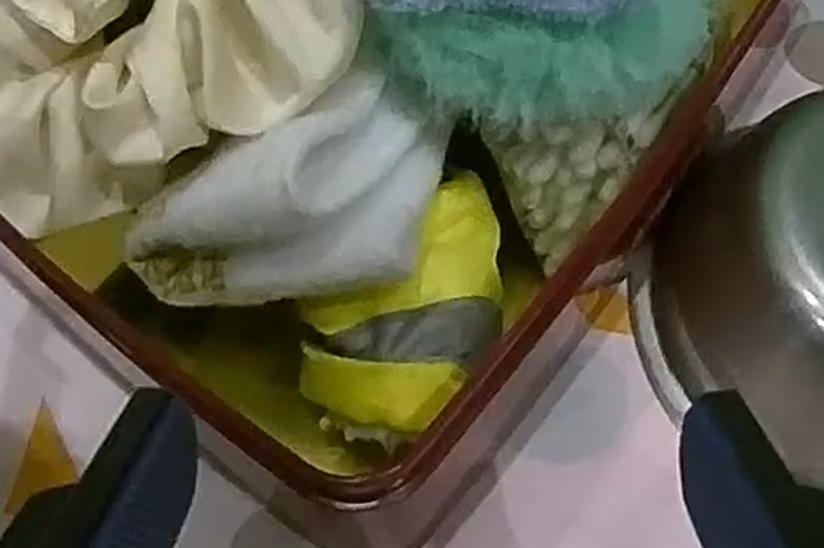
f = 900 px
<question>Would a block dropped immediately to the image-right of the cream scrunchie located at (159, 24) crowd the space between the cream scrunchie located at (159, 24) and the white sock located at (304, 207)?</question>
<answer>Yes.</answer>
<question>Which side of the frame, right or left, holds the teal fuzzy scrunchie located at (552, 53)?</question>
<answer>Right.</answer>
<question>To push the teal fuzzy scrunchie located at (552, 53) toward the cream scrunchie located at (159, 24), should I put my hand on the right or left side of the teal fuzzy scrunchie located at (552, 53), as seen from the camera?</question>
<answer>Right.</answer>
